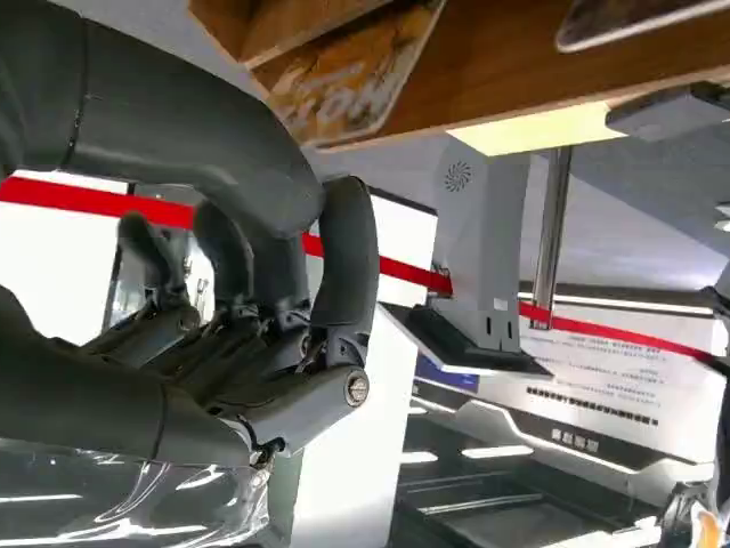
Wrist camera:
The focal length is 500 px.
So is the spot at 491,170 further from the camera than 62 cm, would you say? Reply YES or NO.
YES

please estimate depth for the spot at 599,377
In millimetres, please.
Maybe 7040 mm.

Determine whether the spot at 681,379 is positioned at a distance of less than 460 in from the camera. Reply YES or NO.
YES

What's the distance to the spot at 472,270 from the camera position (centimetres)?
I'd say 136.5 cm.

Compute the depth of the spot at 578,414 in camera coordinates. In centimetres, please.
714.6 cm or so.

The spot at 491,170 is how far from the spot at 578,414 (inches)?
264.4 in

